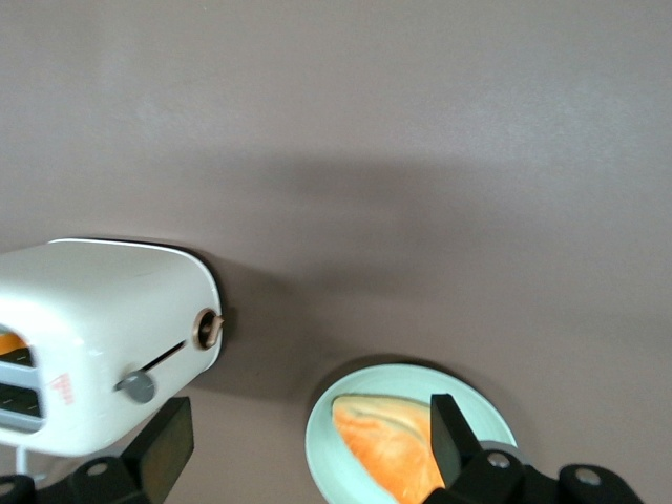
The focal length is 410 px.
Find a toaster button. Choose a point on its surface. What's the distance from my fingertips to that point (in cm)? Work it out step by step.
Where the fingertips would meet: at (315, 392), depth ≈ 15.5 cm
Toaster button: at (135, 385), depth ≈ 27.8 cm
Forward = object depth - fingertip depth = 27.8 - 15.5 = 12.3 cm
Right of the fingertips ≈ -13.2 cm
Down from the fingertips ≈ 3.9 cm
Distance = √(forward² + right² + down²) = √(12.3² + (-13.2)² + 3.9²) = 18.5 cm
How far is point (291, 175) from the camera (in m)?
0.370
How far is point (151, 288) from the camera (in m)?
0.333
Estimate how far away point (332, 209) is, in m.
0.366
